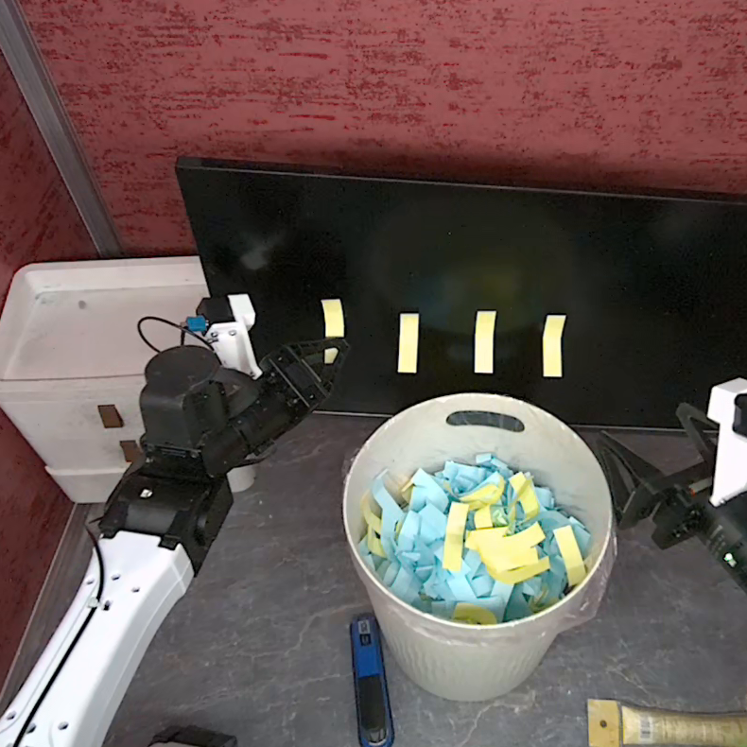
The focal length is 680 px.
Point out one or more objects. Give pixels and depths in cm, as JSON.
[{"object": "blue black utility knife", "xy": [368, 656], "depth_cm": 83.0}]
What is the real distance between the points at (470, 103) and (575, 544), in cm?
60.9
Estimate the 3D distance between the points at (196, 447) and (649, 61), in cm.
75.8
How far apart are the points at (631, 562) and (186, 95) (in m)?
0.889
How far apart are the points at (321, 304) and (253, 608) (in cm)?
43.8
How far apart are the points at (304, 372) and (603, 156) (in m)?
0.609
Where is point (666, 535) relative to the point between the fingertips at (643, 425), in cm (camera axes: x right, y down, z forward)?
-0.2, 8.3, -7.0
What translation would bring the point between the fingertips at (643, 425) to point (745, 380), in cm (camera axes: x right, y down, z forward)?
4.9, -3.9, -9.5
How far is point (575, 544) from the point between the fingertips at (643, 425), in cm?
17.8
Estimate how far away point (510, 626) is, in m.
0.587
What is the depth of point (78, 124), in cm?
98.1
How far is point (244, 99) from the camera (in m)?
0.944
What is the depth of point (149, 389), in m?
0.530
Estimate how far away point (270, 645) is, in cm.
87.1
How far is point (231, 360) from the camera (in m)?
0.658
